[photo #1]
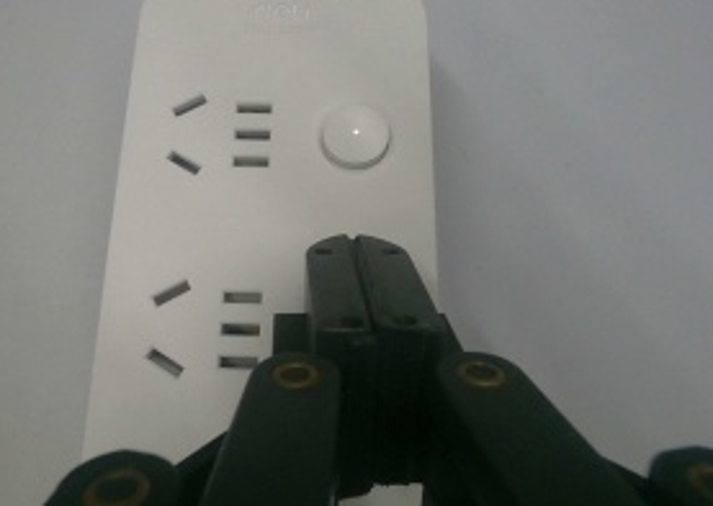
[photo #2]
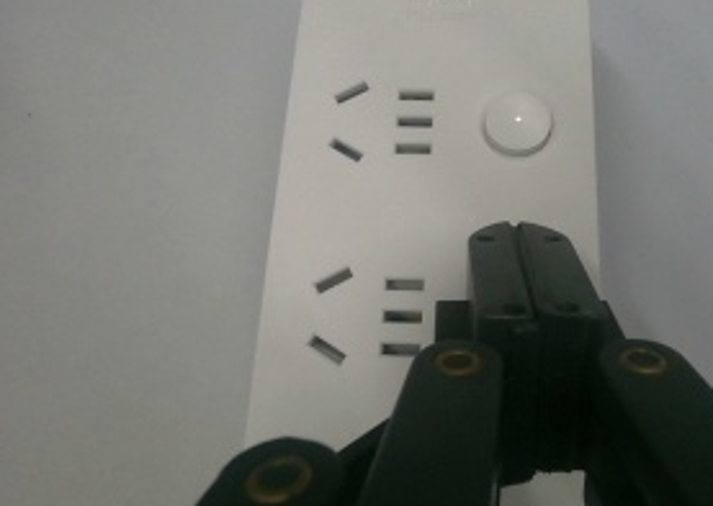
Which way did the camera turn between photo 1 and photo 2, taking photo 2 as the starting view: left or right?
Right.
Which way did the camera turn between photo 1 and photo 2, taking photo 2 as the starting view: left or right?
Right.
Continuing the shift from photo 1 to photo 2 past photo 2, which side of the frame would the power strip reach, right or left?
Right.
